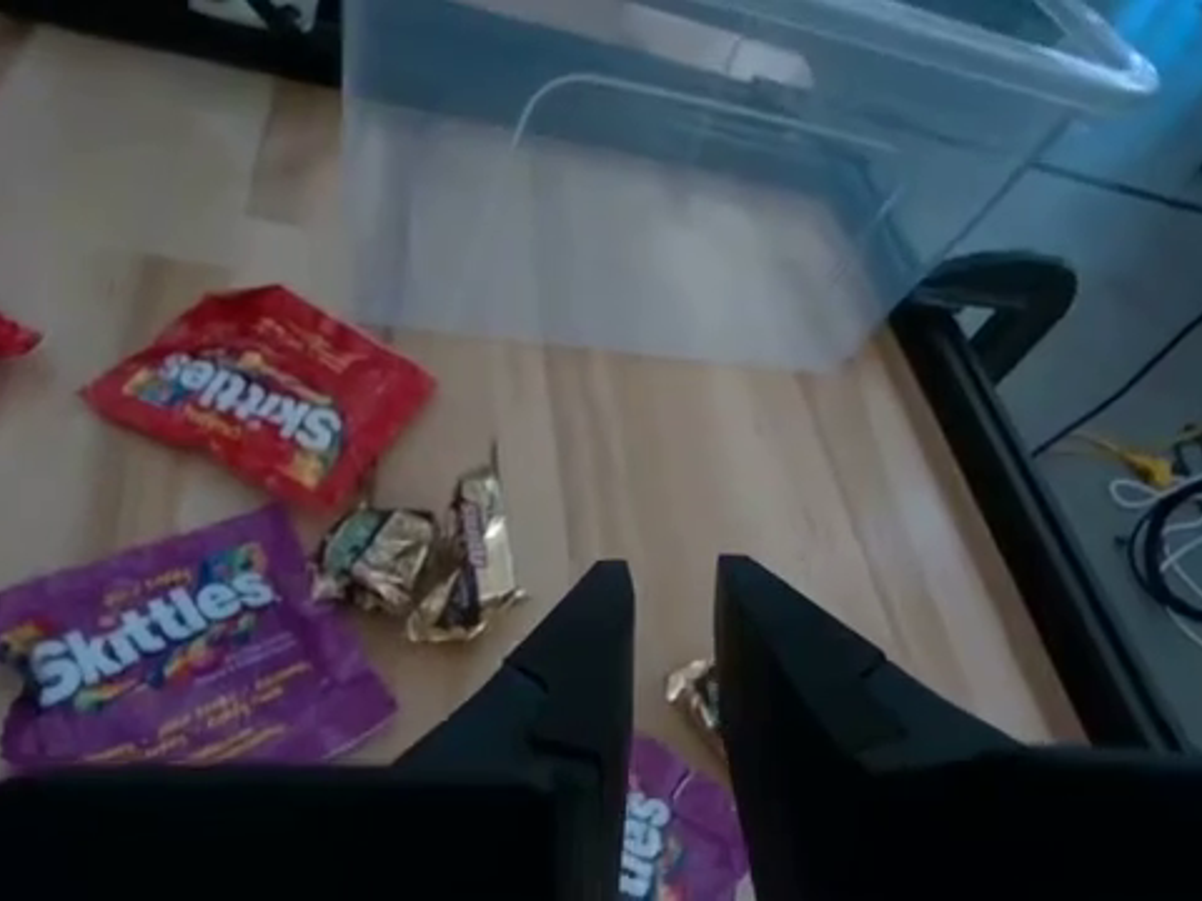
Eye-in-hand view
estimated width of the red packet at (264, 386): 8 cm.
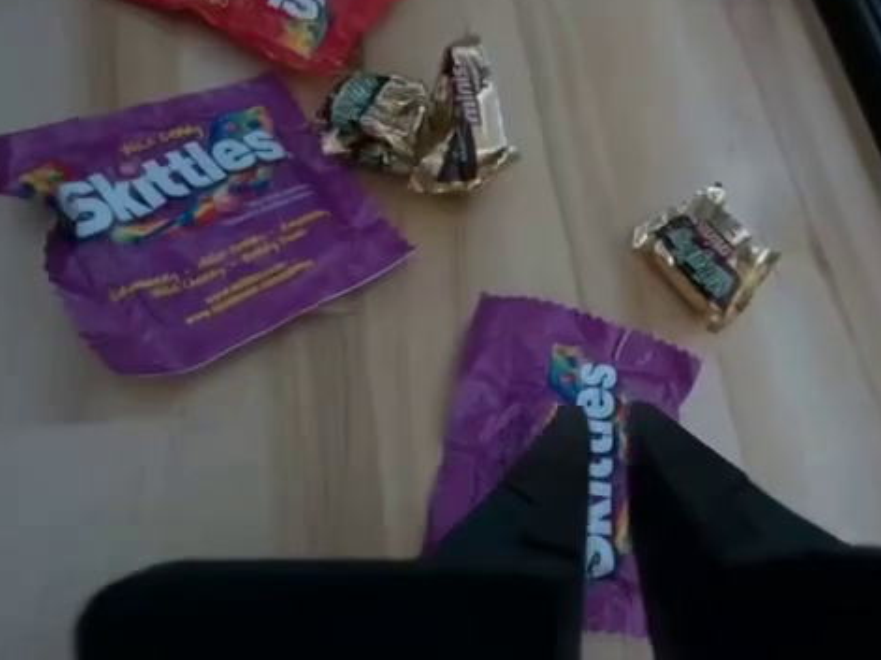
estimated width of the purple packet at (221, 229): 8 cm.
